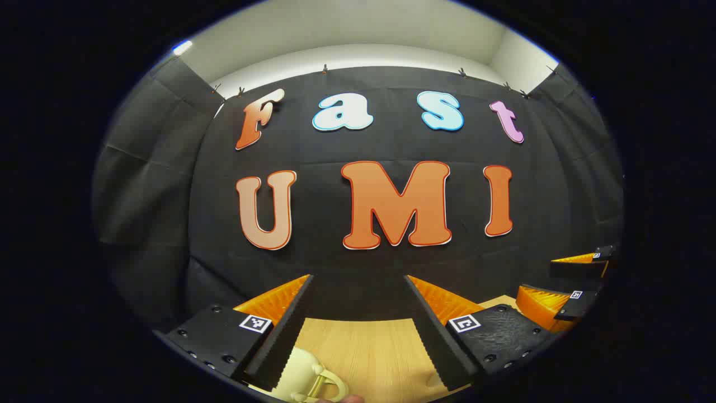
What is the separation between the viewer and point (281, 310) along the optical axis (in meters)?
0.093

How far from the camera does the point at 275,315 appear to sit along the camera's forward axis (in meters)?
0.086

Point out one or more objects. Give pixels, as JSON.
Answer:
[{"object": "pale cream suitcase", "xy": [305, 373]}]
